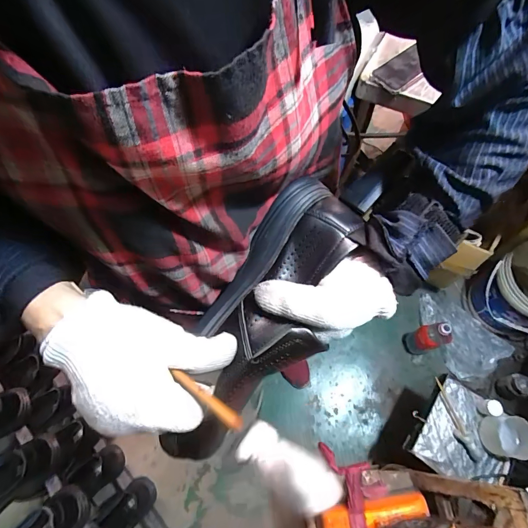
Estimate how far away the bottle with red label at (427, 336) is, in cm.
109.3
